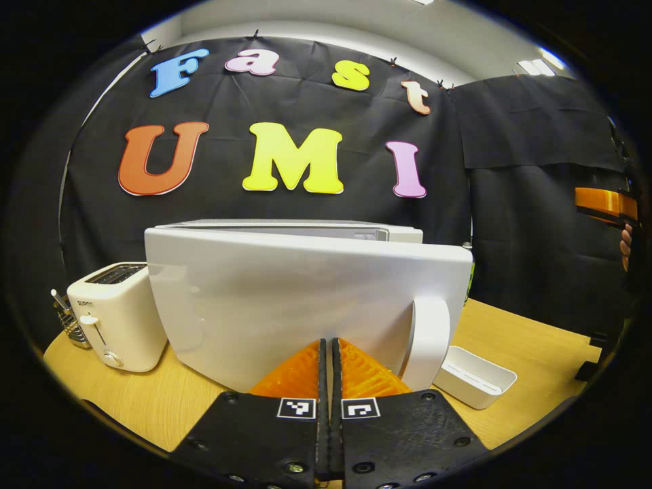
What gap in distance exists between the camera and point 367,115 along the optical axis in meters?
0.785

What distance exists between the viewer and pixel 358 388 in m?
0.081

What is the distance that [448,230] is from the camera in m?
0.946

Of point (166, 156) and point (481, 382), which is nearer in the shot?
point (481, 382)

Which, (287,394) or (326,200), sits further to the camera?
(326,200)

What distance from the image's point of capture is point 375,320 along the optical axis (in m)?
0.141

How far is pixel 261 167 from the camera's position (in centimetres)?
66.8

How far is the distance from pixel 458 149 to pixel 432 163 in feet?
0.913

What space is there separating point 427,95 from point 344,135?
2.420ft

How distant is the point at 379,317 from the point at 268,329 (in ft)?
0.290

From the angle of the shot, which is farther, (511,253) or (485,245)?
(485,245)

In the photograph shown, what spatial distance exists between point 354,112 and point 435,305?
37.15 inches

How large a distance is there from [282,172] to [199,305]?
62.7cm

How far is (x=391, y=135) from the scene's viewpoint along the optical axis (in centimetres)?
82.2

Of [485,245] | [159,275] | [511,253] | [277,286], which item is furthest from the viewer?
[485,245]

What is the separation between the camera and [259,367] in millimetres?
175

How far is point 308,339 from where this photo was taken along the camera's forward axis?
6.02 inches

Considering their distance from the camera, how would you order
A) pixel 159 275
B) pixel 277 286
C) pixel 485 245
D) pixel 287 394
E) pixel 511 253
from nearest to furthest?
1. pixel 287 394
2. pixel 277 286
3. pixel 159 275
4. pixel 511 253
5. pixel 485 245

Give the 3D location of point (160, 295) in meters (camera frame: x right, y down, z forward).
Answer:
(-0.190, 0.065, 0.189)

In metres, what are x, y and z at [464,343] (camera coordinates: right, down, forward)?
(0.292, 0.239, 0.347)

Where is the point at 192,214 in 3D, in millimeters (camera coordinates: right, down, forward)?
(-423, -110, 590)

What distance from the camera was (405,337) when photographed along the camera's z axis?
5.42 inches

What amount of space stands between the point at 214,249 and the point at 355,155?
0.766 metres
